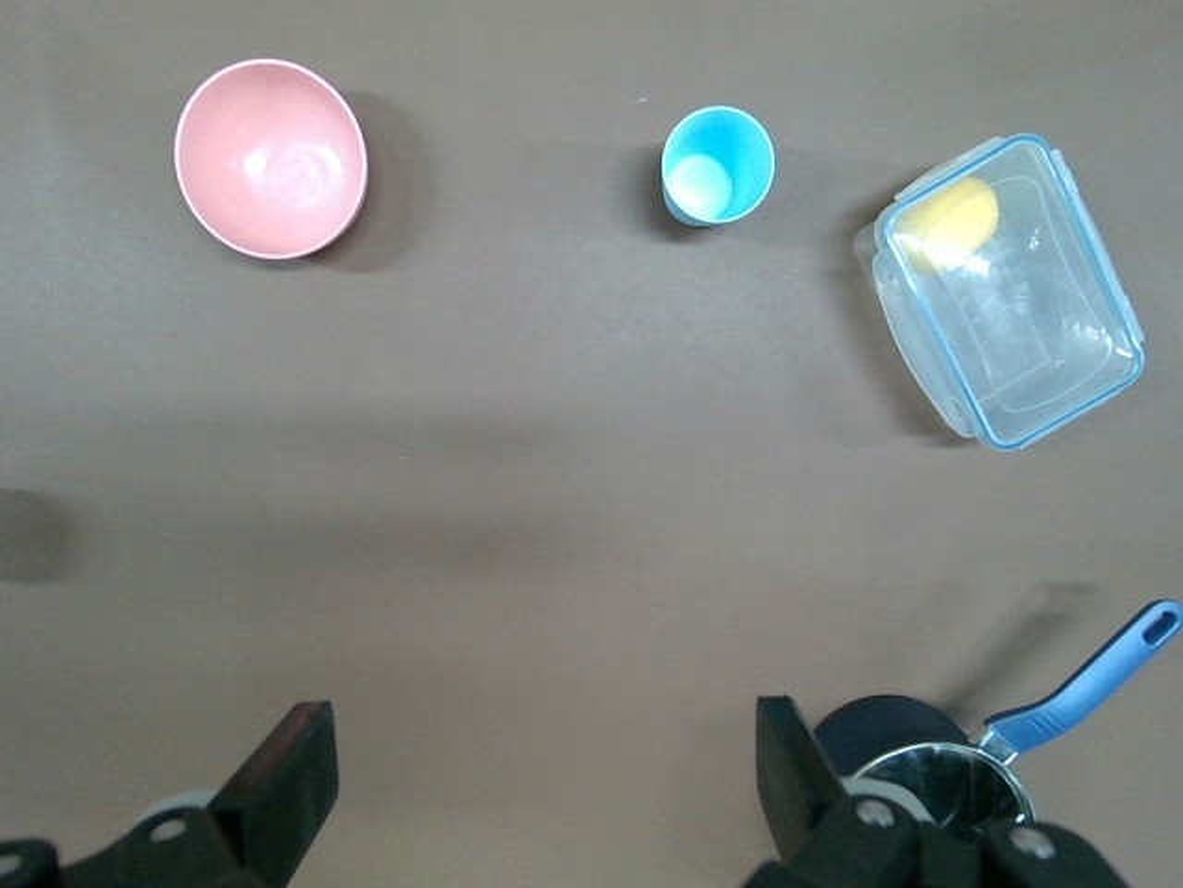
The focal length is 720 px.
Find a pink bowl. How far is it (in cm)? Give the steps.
Position in the image: (268, 152)
Opposite edges: (205, 226), (337, 94)
Size in pixels = sqrt((337 - 205)**2 + (226 - 94)**2) = 187 px
Real size ~ 13.4 cm
Depth = focal length * real size / size in pixels = 720 * 13.4 / 187 = 51.6 cm
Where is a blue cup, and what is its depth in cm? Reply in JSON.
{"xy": [716, 158], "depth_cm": 54.7}
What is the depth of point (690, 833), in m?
0.642
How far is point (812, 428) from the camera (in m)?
0.589
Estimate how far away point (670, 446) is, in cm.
58.9
